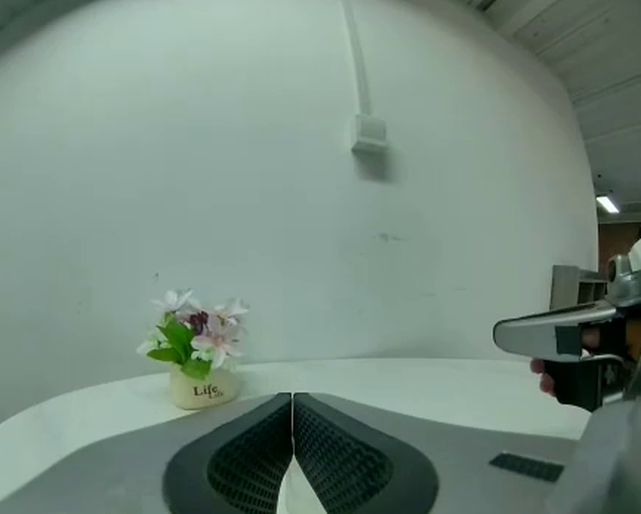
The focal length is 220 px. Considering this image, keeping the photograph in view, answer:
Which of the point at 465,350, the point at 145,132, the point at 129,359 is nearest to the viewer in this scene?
the point at 129,359

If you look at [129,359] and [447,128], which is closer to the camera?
[129,359]

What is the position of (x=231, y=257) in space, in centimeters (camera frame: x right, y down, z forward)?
(-19.3, -0.3, 46.3)

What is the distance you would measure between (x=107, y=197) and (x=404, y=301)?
2.588ft

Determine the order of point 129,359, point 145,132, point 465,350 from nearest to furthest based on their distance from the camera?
point 129,359, point 145,132, point 465,350

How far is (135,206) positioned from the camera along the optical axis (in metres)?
0.408

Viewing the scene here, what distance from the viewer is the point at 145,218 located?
0.414 m

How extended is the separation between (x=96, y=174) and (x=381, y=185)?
2.347 feet

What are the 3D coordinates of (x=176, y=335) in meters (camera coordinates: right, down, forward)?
(-0.200, 0.108, 0.260)

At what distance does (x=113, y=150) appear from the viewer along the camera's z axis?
0.393 m

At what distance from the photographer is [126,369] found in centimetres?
37.7

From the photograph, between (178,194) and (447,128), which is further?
(447,128)

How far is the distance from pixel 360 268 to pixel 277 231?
8.44 inches

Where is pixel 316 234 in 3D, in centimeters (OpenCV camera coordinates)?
(-1.0, -5.1, 51.5)

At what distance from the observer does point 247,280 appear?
0.470 meters

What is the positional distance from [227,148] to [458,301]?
740 millimetres

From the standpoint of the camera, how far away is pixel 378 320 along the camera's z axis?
1.796ft

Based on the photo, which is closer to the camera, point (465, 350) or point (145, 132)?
point (145, 132)

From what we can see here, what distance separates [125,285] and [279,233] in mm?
382

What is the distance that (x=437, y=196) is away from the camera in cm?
61.1

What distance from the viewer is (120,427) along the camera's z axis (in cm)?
18.3

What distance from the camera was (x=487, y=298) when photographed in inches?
25.77

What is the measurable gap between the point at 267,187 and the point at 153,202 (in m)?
0.265
